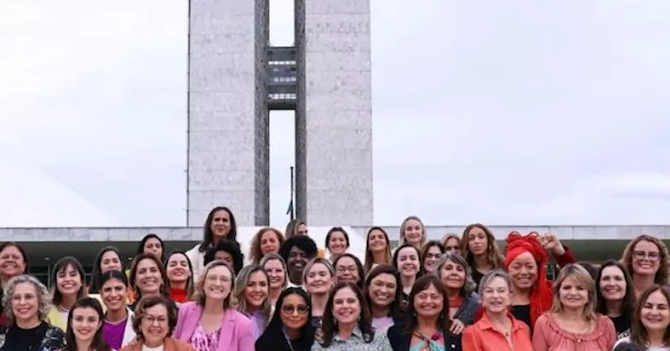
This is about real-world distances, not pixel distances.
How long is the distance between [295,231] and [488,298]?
9.53 ft

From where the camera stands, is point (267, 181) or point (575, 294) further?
point (267, 181)

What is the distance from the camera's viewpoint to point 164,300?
4555 millimetres

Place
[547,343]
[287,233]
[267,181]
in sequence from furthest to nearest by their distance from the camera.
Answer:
[267,181] → [287,233] → [547,343]

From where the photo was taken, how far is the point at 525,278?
5305 millimetres

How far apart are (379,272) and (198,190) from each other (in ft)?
87.2

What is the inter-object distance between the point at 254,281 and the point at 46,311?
117 centimetres

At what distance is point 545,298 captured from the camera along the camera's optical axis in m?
5.38

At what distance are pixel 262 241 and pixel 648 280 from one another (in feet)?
8.79

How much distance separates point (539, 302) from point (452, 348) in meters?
1.00

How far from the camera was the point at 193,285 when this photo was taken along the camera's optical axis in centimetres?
595

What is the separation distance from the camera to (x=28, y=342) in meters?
4.60

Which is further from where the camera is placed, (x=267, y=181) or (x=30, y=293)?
(x=267, y=181)

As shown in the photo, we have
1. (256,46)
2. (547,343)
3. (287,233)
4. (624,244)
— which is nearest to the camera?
(547,343)

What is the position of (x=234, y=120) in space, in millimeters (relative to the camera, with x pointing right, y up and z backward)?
(-3549, 1925, -31138)

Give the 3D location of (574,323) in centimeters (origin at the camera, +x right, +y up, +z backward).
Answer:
(122, -76, -456)

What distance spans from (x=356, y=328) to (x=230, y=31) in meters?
27.6

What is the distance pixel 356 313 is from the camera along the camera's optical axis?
4551 mm

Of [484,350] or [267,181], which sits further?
[267,181]

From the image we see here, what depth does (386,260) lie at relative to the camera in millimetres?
6566

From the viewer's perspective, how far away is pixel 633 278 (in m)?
5.35

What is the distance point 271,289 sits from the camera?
538 centimetres

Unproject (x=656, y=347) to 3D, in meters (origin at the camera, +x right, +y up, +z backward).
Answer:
(1.62, -0.87, -4.55)
